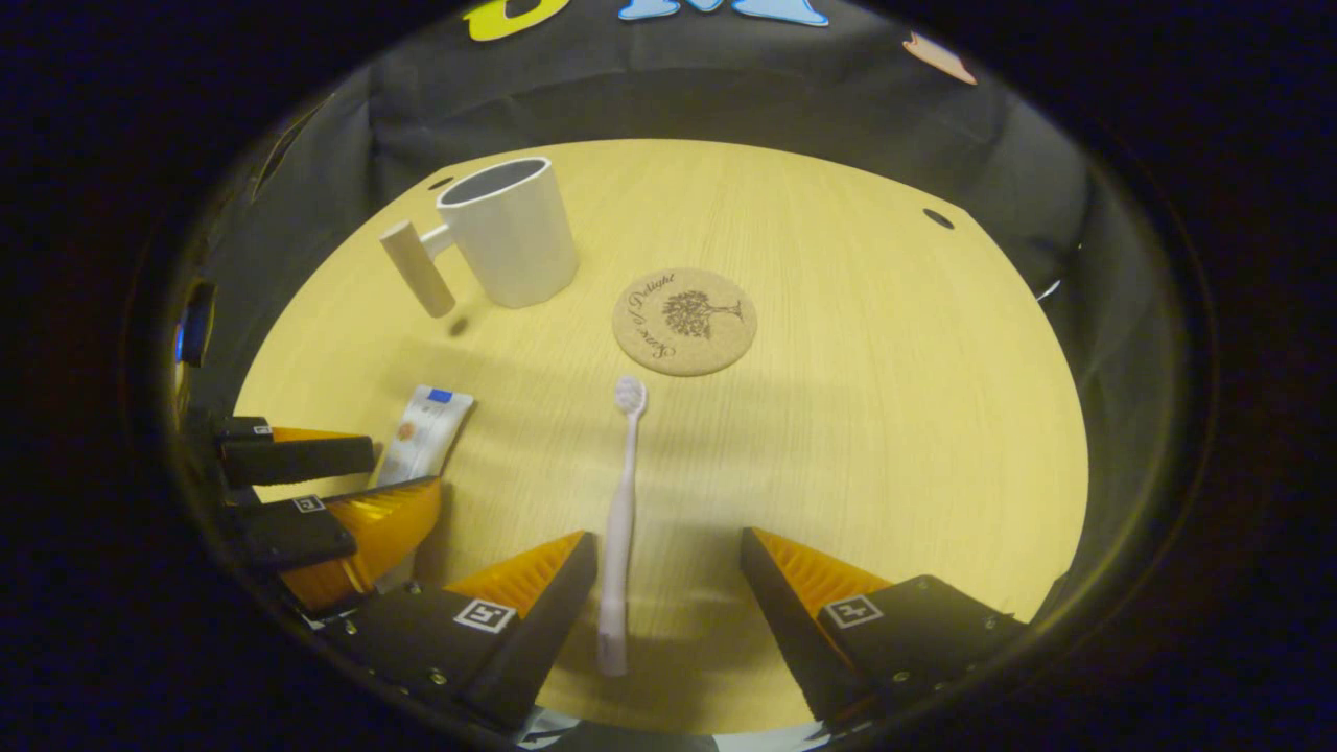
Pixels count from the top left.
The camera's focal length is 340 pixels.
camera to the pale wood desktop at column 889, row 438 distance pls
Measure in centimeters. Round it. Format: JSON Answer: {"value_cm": 17}
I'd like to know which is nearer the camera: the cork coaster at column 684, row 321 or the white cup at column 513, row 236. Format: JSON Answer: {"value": "white cup"}
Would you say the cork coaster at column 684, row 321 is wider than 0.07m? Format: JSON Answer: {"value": true}
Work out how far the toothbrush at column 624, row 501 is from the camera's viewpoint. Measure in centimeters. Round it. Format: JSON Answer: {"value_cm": 16}
